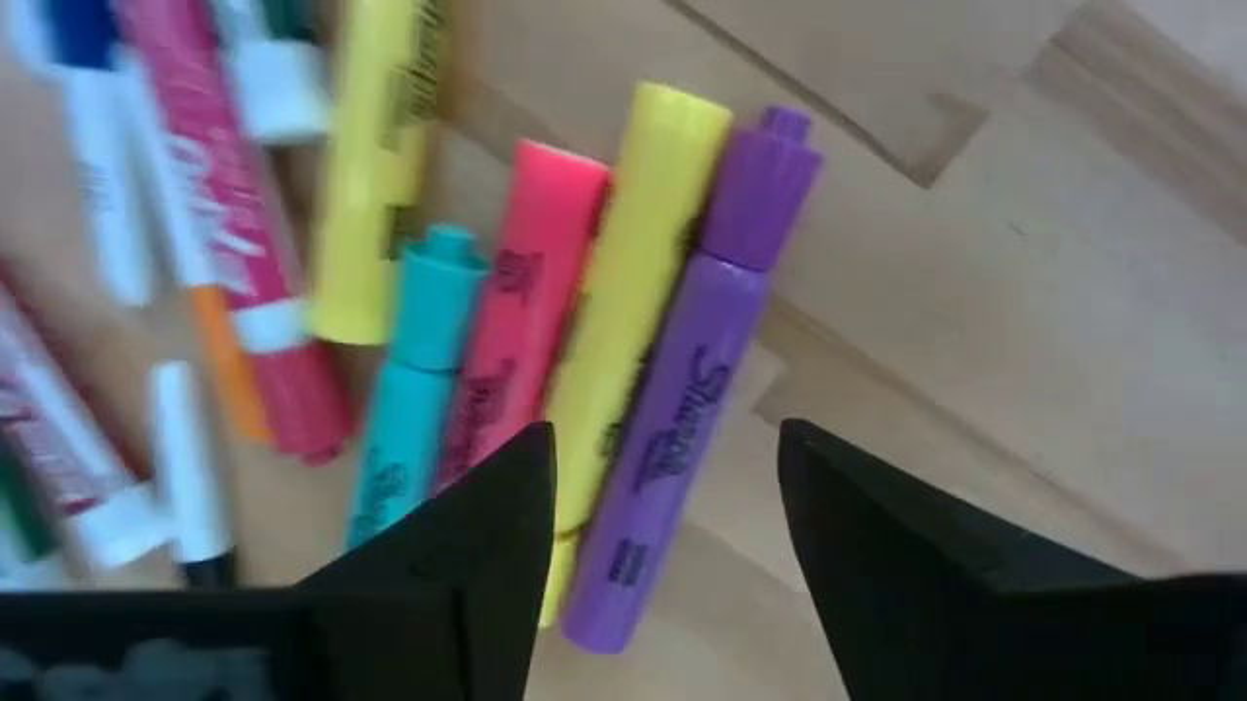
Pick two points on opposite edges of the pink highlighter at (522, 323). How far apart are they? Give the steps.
Actual size ≈ 1.7 cm
Endpoints: (478, 312), (561, 333)
Size in pixels = √((561 − 478)² + (333 − 312)²) = 86 px
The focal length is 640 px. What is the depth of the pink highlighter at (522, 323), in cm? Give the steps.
Distance = focal length × actual size / size in pixels = 640 × 1.7 / 86 = 12.7 cm
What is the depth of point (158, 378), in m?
0.15
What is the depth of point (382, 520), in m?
0.14
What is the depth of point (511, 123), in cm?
13.2
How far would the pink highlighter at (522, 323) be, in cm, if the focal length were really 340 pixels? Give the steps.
Distance = focal length × actual size / size in pixels = 340 × 1.7 / 86 = 6.7 cm
